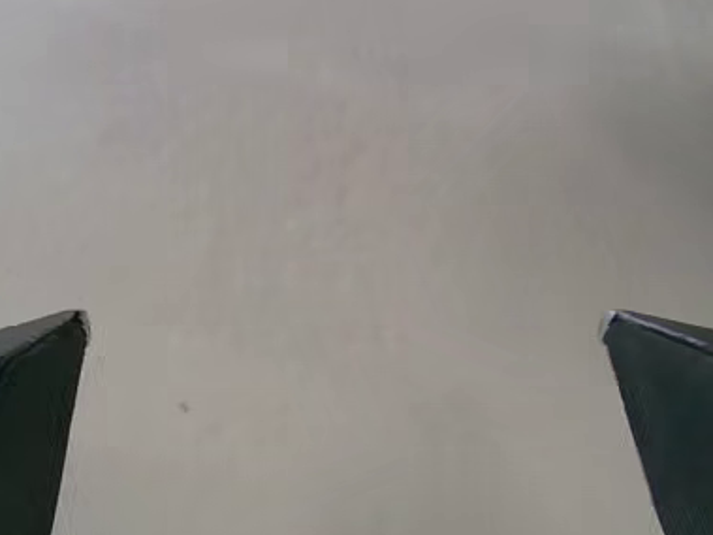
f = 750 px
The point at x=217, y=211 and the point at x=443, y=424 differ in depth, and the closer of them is the point at x=443, y=424.
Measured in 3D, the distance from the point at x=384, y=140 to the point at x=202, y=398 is 0.102 metres.
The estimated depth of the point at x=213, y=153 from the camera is 0.211 metres.
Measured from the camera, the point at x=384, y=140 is 0.222 metres away.
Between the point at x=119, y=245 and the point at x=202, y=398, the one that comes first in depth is the point at x=202, y=398.
